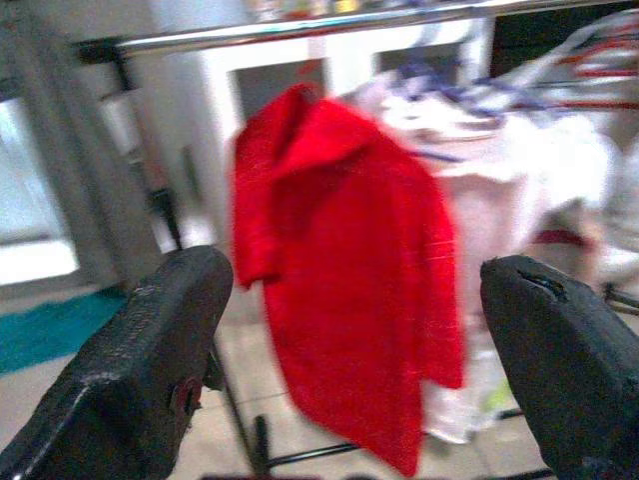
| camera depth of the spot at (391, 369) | 551 mm. |
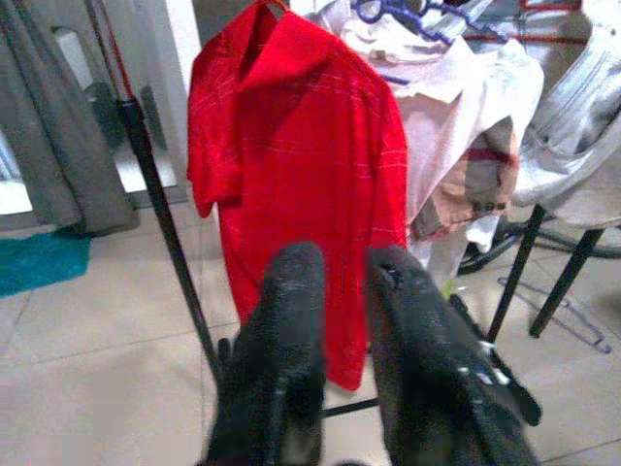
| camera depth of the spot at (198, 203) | 641 mm. |
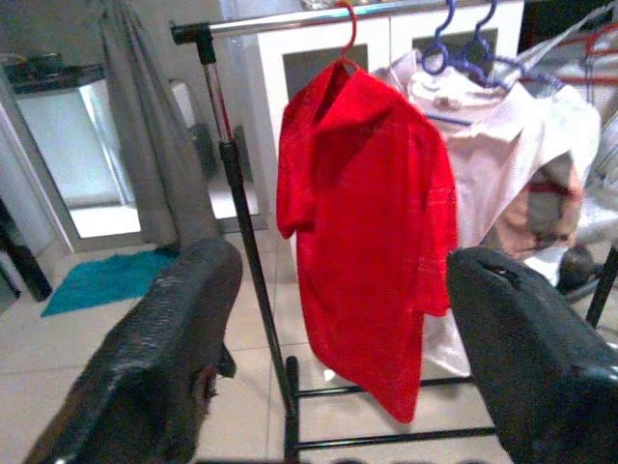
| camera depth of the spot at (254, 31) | 528 mm. |
